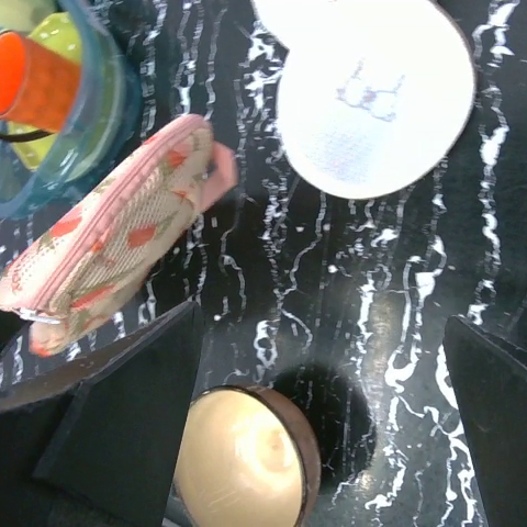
Prompt: If a hand at the photo's centre retreats from the orange cup, does it go right or left?
Response: right

Prompt: To nudge the orange cup with the gripper, which way should the gripper head, right or left, from the camera's view?
Response: left

